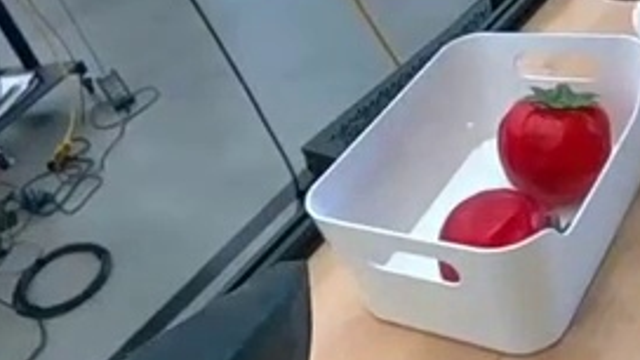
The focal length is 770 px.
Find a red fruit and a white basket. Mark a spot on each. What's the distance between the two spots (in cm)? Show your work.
Red fruit: at (556, 123), depth ~ 40.9 cm
White basket: at (420, 161), depth ~ 49.3 cm
Offset in the image plane ~ 7.5 cm
Depth offset = 49.3 - 40.9 = 8.4 cm
Straight-line distance = sqrt(offset in the image plane**2 + depth offset**2) = sqrt(7.5**2 + 8.4**2) = 11.3 cm
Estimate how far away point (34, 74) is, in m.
3.17
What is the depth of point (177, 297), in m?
1.98
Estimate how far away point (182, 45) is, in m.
3.42
